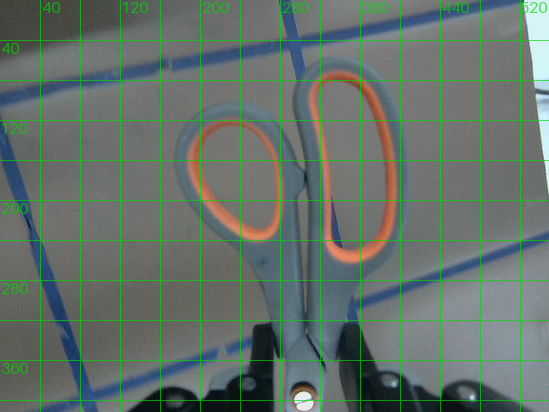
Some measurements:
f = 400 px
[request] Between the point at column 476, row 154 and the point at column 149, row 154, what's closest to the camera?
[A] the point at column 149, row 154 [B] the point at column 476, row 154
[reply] A
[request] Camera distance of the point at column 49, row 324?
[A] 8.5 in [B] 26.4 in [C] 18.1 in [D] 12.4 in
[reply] D
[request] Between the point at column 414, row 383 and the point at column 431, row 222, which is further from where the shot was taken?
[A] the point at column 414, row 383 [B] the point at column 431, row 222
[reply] B
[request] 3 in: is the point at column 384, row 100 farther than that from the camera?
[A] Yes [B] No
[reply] A
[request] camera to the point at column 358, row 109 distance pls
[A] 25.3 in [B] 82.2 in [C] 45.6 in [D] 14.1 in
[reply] D
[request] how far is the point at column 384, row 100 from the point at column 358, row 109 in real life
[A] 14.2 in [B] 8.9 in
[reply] B
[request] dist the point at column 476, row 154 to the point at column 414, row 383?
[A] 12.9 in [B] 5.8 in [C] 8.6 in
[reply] A
